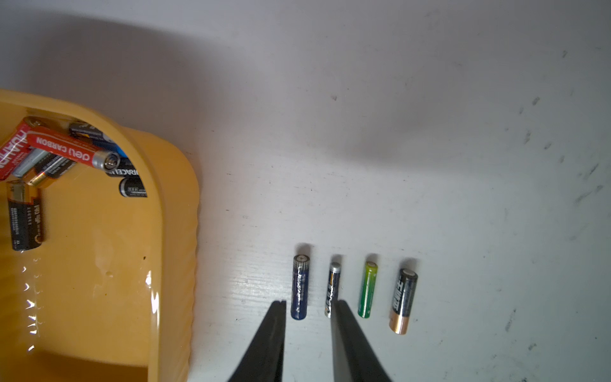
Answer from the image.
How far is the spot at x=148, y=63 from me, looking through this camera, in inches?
The depth is 6.0 in.
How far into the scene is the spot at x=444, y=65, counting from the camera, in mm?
Estimated at 155 mm.
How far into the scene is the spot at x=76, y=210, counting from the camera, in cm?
About 16.7 cm from the camera.
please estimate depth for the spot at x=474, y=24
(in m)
The camera is 0.151 m from the spot at x=474, y=24.
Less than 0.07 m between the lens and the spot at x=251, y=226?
no
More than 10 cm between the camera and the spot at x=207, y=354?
yes
